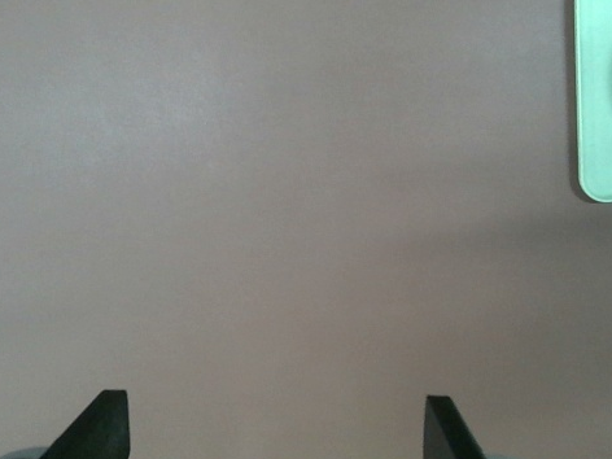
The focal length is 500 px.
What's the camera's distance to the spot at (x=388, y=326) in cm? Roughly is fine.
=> The camera is 64 centimetres from the spot at (x=388, y=326).
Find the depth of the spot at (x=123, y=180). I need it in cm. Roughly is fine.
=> 62 centimetres.
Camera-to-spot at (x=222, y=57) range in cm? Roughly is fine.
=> It's about 59 centimetres away.
